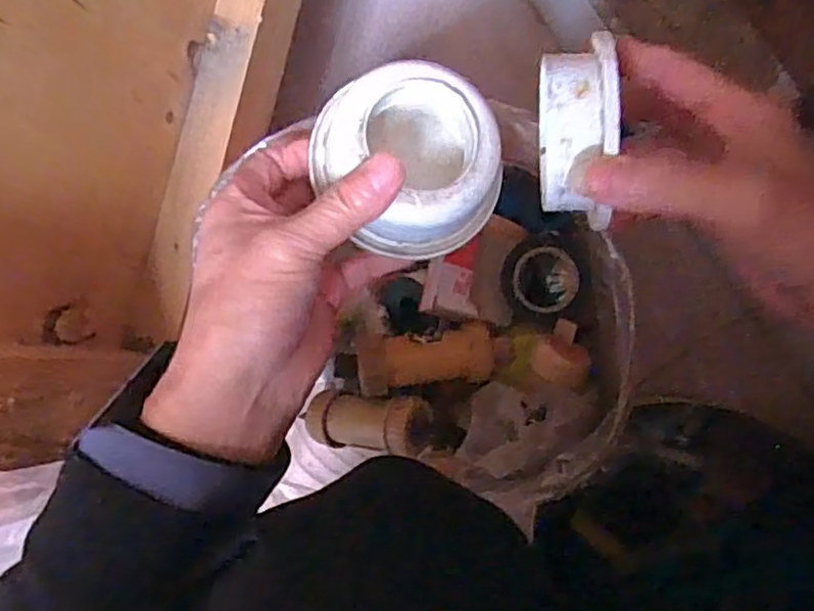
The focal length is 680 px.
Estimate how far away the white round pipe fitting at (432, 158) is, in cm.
33.7
